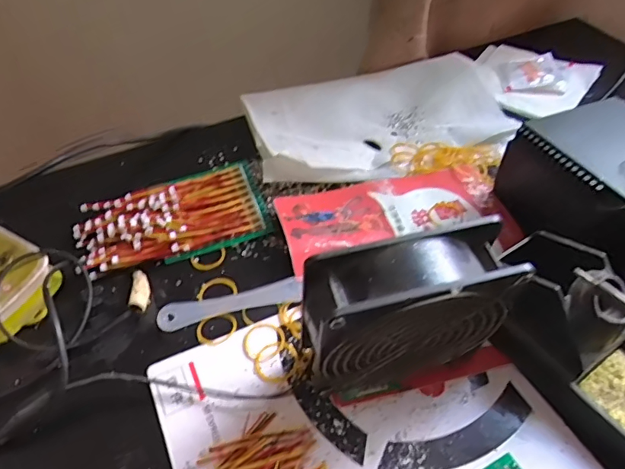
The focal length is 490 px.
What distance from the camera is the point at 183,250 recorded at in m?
0.419

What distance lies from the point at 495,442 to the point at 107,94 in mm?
975

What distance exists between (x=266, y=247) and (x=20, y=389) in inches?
8.53

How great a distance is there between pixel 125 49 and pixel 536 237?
892mm

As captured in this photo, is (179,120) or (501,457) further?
(179,120)

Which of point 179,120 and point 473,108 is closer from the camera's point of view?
point 473,108

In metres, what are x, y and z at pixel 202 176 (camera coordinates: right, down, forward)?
(-0.110, -0.058, 0.479)

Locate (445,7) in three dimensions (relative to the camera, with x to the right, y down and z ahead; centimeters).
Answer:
(18.7, -32.0, 69.7)

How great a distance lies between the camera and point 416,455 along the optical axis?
31.8cm

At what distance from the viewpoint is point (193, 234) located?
0.432 meters

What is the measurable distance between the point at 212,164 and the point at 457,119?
0.932ft

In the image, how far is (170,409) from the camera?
33.6 cm

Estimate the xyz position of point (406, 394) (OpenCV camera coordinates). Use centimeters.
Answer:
(6.6, 11.3, 34.6)

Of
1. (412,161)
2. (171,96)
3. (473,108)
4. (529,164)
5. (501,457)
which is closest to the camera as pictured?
(501,457)

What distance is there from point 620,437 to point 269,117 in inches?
16.26

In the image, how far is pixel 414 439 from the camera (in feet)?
1.067

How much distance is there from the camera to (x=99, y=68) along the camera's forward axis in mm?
978

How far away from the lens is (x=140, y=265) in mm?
413

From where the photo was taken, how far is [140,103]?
1021mm

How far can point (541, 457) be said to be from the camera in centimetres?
31.8

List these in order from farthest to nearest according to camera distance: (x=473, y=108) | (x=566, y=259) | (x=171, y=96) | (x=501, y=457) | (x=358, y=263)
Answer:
(x=171, y=96)
(x=473, y=108)
(x=566, y=259)
(x=501, y=457)
(x=358, y=263)

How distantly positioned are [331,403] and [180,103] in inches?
33.06
